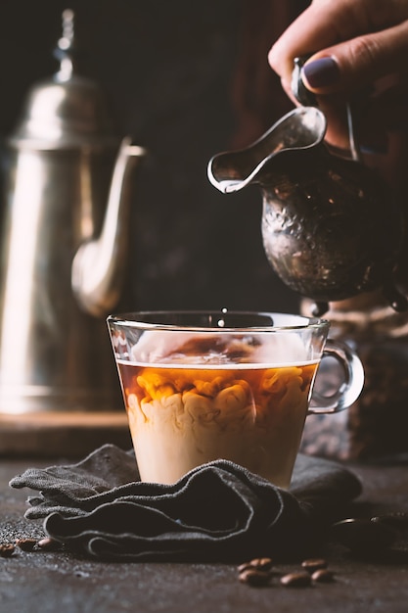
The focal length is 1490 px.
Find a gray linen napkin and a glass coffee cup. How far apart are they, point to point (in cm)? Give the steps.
Gray linen napkin: at (186, 509), depth ≈ 57.9 cm
Glass coffee cup: at (226, 388), depth ≈ 59.9 cm
Difference in the image plane ≈ 4.9 cm
Depth difference = 59.9 − 57.9 = 2.0 cm
Distance = √(difference in the image plane² + depth difference²) = √(4.9² + 2.0²) = 5.3 cm
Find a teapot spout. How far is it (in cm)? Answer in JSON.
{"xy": [109, 244], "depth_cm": 86.3}
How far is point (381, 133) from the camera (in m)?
0.707
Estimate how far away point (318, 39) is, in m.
0.677
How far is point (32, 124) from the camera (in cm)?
88.9
